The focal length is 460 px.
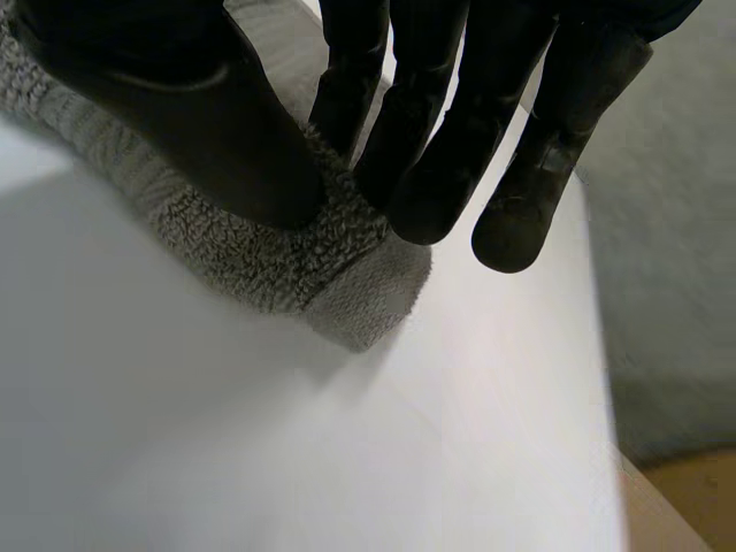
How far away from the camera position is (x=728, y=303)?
635 mm

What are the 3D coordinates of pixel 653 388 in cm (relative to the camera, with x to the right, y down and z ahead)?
(48.5, 19.4, 75.1)

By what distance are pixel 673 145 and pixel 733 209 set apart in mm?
116

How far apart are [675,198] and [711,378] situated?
1.043 feet

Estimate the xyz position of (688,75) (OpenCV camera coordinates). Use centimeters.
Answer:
(37.6, -22.8, 52.0)

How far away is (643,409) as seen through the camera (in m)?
0.78

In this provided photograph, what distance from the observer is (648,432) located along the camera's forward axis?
80.4 centimetres

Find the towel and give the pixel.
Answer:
(322,270)

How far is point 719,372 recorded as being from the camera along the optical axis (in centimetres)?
69.4

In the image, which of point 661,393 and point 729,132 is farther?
point 661,393

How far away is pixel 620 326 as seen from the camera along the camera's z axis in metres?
0.72

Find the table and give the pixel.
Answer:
[174, 450]

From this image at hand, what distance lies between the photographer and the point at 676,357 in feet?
2.32

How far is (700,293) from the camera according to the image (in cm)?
64.4

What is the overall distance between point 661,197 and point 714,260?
119 millimetres

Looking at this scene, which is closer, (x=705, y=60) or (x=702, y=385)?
(x=705, y=60)

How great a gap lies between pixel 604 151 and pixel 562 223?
241 millimetres

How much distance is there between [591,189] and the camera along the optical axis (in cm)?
62.4
